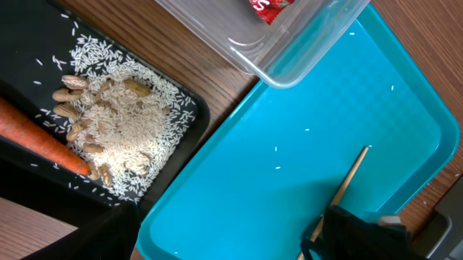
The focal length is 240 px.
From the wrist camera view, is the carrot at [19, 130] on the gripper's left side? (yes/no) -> Yes
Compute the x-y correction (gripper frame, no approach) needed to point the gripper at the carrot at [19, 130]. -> You'd move 20.4 cm left and 2.6 cm down.
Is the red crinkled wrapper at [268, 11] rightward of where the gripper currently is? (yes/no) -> Yes
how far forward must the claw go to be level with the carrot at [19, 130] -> It's 13.0 cm.
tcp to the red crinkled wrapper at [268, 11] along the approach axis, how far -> Estimated 18.9 cm.
